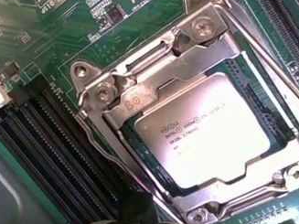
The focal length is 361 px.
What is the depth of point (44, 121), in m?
0.16
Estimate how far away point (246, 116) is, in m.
0.14
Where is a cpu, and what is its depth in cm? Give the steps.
Location: (213, 134)
Opposite edges: (161, 165), (249, 107)
Span in the image = √((249 − 161)² + (165 − 107)²) = 105 px
Actual span ≈ 4.3 cm
Distance = focal length × actual span / span in the image = 361 × 4.3 / 105 = 14.8 cm
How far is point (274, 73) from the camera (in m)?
0.13
